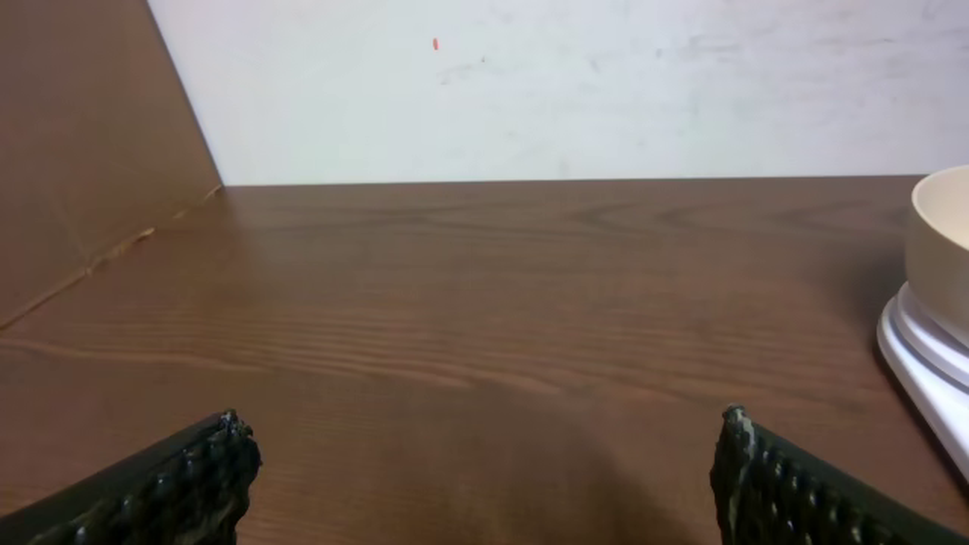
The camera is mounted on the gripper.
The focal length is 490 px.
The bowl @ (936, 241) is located 281 millimetres from the end effector's fingertips.
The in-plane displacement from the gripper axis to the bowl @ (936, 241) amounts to 230 millimetres right and 23 millimetres down.
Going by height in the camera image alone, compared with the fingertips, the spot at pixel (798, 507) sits lower.
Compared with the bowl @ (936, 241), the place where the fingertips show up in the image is lower.
